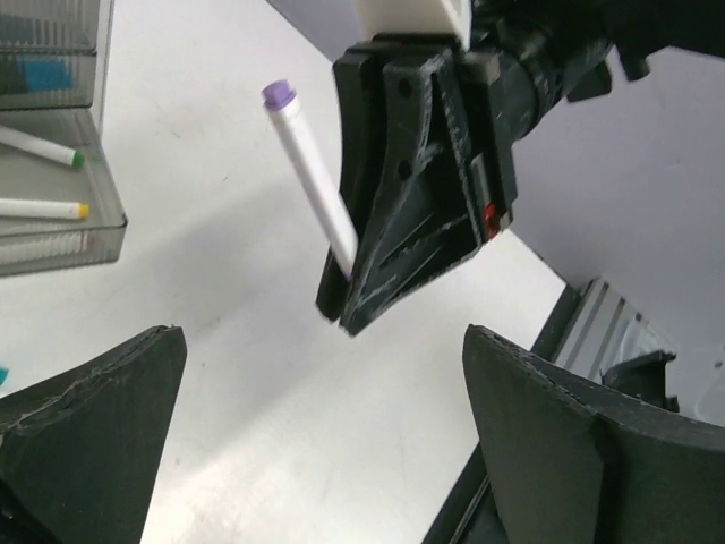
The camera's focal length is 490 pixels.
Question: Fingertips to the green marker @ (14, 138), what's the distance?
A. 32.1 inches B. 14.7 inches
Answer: B. 14.7 inches

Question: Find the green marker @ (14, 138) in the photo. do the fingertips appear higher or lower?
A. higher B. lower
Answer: B. lower

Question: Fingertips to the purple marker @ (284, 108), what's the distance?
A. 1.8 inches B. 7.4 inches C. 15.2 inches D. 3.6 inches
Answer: D. 3.6 inches

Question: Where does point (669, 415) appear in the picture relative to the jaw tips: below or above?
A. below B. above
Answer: A. below

